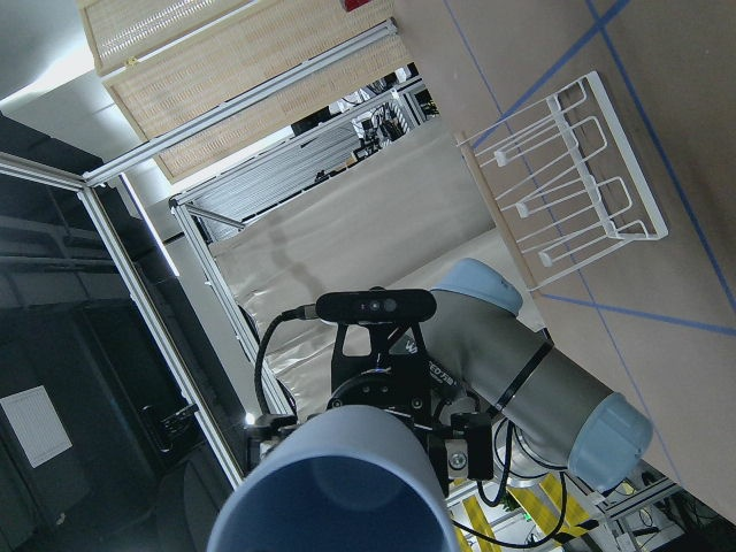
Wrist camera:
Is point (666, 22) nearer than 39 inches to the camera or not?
yes
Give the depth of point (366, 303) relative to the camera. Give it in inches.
Approximately 15.2 inches.
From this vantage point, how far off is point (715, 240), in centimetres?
Around 58.0 centimetres.
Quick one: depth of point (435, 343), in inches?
The camera is 18.8 inches from point (435, 343).
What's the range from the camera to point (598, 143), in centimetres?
71.2 centimetres, roughly.
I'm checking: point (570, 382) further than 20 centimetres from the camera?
yes
